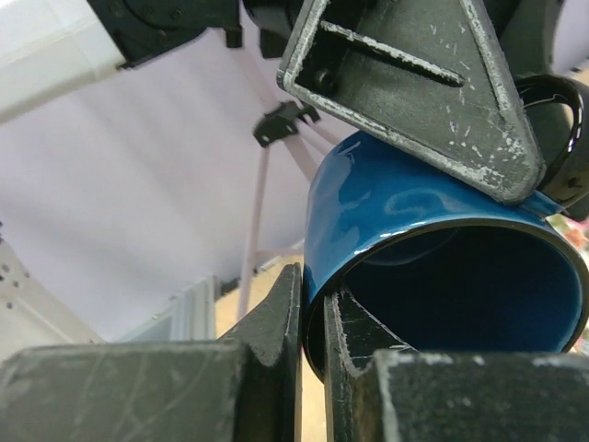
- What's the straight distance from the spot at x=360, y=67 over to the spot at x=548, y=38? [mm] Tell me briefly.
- Approximately 118mm.
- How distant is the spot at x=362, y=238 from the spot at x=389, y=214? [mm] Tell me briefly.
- About 10mm.
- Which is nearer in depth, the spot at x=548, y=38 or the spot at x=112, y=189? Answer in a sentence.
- The nearer one is the spot at x=548, y=38.
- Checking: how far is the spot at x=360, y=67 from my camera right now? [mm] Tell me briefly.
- Around 127mm.
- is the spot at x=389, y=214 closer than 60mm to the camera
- nope
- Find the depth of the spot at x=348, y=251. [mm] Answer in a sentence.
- That's 109mm.
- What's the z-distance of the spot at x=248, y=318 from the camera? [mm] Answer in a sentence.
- Its depth is about 94mm.
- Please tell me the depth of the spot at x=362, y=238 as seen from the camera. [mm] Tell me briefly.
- Looks like 109mm.
